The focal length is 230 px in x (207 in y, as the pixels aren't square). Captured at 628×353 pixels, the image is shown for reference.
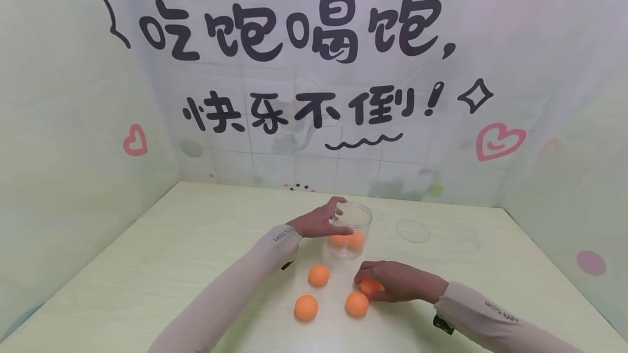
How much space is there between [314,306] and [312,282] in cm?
5.7

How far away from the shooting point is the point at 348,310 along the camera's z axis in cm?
41.4

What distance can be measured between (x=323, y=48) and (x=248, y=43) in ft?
0.52

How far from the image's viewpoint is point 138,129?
20.83 inches

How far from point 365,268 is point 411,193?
357 millimetres

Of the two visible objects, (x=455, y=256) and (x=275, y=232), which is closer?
(x=275, y=232)

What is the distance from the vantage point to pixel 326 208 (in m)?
0.48

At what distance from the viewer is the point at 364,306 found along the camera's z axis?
1.358ft

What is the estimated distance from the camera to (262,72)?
524mm

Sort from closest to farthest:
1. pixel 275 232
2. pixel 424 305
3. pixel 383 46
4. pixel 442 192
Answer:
pixel 275 232
pixel 424 305
pixel 383 46
pixel 442 192

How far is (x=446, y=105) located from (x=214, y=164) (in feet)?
2.09

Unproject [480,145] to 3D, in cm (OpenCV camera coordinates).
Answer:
(40.7, -8.4, 60.3)

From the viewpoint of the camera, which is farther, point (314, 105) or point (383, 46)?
point (314, 105)

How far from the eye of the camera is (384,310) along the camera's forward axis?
0.42m

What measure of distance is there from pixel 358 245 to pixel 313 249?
0.10 metres

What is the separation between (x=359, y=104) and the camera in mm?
560

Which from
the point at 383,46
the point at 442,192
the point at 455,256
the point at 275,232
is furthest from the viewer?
the point at 442,192

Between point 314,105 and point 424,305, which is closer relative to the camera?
point 424,305

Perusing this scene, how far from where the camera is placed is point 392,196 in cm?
72.6

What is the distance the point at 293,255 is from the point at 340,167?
1.123 ft

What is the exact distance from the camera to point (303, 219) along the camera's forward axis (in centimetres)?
45.2

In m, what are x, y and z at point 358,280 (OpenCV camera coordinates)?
(0.068, 0.224, 0.450)

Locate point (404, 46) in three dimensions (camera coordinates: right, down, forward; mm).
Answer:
(169, -291, 484)
